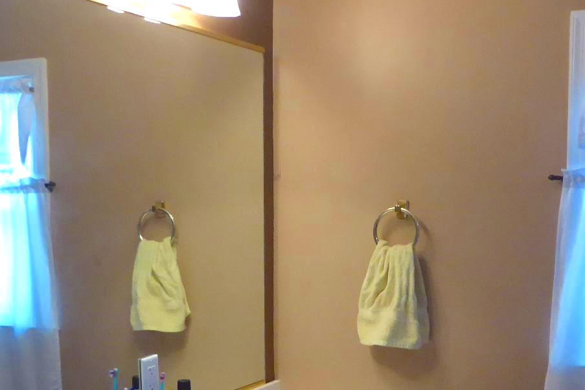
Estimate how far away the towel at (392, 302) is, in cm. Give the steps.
Edge pixels: (395, 243), (395, 348)
True size ≈ 33.0 cm
Size in the image = 348 - 243 = 105 px
Focal length ≈ 920 px
Depth = focal length · true size / size in the image = 920 · 33.0 / 105 = 289.1 cm
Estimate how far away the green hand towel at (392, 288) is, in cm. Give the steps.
Edge pixels: (392, 244), (392, 348)
True size ≈ 32.8 cm
Size in the image = 348 - 244 = 104 px
Depth = focal length · true size / size in the image = 920 · 32.8 / 104 = 290.2 cm
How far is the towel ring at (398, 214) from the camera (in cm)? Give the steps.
Edge pixels: (372, 226), (421, 226)
True size ≈ 15.2 cm
Size in the image = 421 - 372 = 49 px
Depth = focal length · true size / size in the image = 920 · 15.2 / 49 = 285.4 cm
